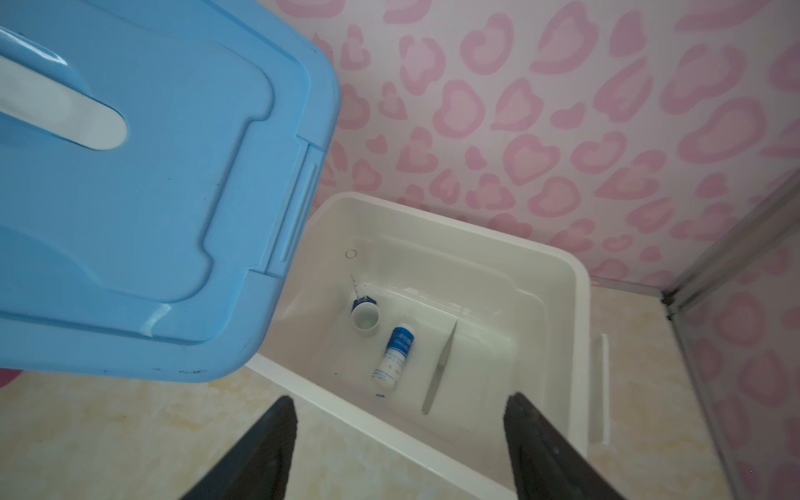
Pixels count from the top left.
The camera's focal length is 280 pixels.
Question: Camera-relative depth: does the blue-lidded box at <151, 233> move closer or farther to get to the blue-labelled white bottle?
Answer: farther

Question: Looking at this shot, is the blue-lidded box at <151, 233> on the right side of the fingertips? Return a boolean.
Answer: false

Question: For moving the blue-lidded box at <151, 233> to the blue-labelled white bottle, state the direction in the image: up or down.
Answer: down

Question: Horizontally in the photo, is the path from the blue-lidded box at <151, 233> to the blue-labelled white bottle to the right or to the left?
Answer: right

